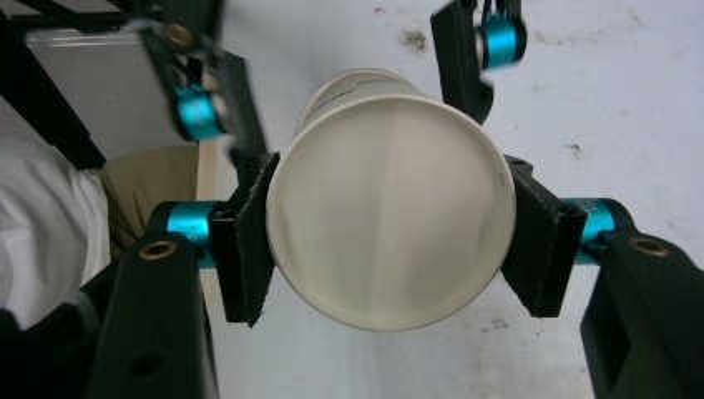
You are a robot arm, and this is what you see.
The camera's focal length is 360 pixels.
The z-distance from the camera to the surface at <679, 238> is 22.8 cm.
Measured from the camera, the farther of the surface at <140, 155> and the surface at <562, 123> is the surface at <140, 155>.
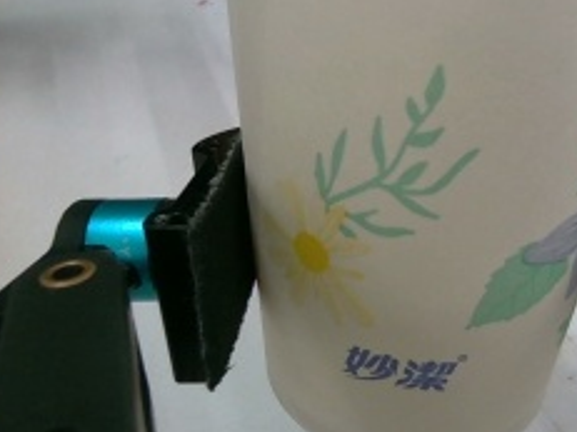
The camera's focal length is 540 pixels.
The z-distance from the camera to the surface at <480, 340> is 7.9 cm.
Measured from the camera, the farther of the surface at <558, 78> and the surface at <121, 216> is the surface at <121, 216>.
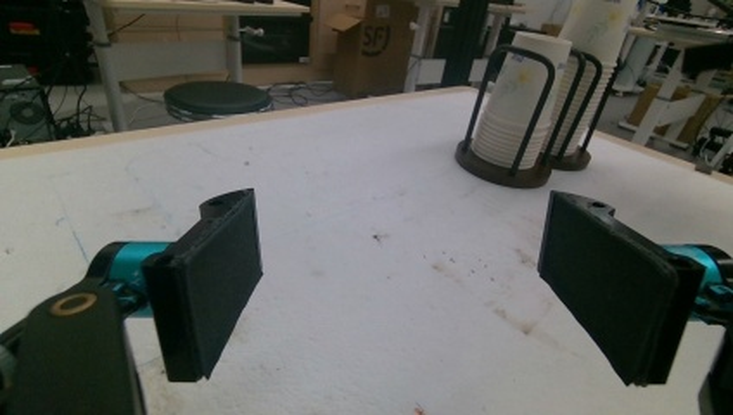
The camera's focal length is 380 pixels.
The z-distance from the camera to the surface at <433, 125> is 52.6 cm.
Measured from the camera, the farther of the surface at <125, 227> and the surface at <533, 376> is the surface at <125, 227>.
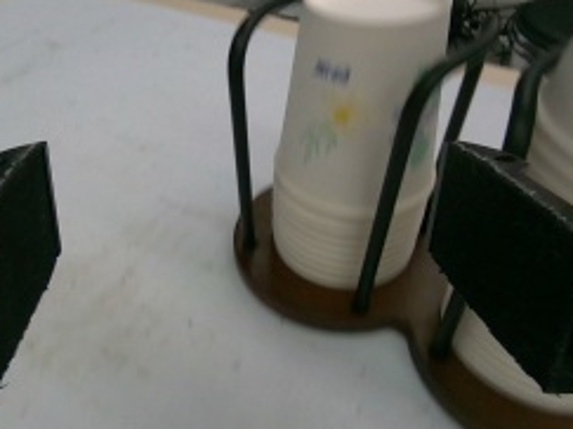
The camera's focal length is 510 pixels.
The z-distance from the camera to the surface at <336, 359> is 23.8 cm.
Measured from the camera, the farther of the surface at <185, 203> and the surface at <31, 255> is the surface at <185, 203>.
